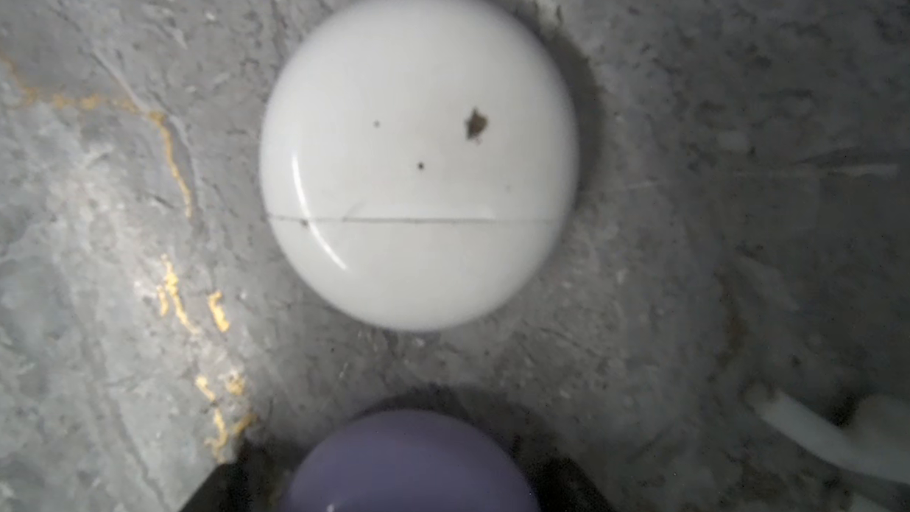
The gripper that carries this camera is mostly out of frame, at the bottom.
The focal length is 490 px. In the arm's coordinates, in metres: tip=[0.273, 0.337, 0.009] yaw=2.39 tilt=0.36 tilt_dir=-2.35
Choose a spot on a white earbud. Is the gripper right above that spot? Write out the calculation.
White earbud: pixel (892, 445)
Spot straight below the gripper: (388, 492)
Offset right in the image: about 0.090 m
Offset up in the image: about 0.013 m
Image right, in the arm's axes = (cos(yaw), sin(yaw)) = (cos(2.39), sin(2.39)) = (-0.731, 0.683)
Image up, in the arm's axes = (-sin(yaw), cos(yaw)) = (-0.683, -0.731)
Move = offset right * image right + offset up * image up = 0.090 * (-0.731, 0.683) + 0.013 * (-0.683, -0.731) = (-0.075, 0.052) m
Target = tip + move = (0.273, 0.337) + (-0.075, 0.052) = (0.198, 0.389) m
Length of the move = sqrt((-0.075)^2 + 0.052^2) = 0.091 m
Lined up (within 0.02 m)? 0.091 >= 0.02, so no
